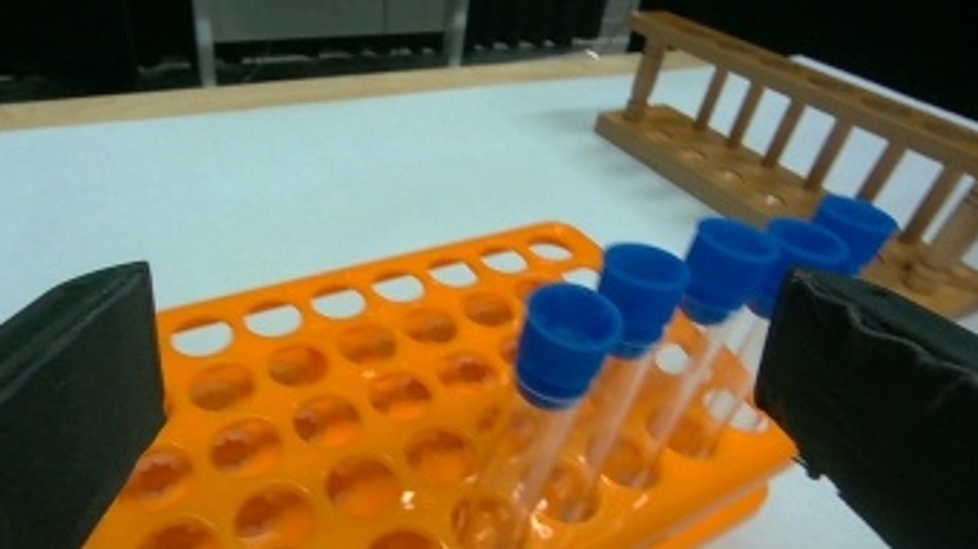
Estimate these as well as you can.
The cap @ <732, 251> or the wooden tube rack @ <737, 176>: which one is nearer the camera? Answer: cap
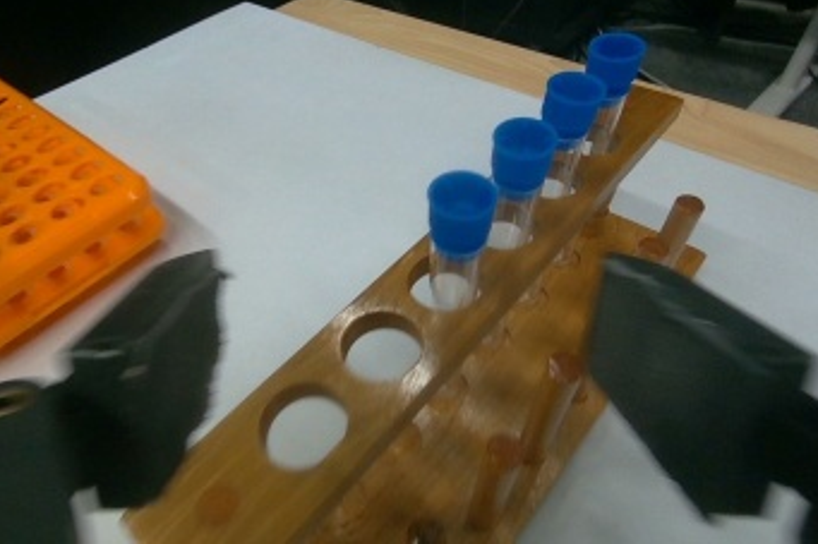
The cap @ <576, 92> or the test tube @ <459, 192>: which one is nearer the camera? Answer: test tube
